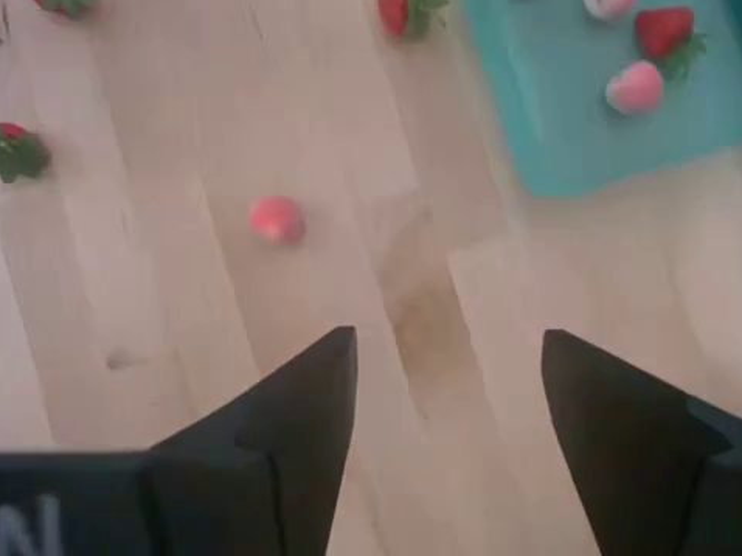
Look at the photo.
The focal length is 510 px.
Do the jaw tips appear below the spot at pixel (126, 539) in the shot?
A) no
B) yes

A

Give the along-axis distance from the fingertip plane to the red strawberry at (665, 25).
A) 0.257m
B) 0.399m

A

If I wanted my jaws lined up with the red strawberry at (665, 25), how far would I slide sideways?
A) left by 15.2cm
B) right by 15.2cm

B

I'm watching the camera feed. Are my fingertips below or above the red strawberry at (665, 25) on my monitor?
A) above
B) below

B

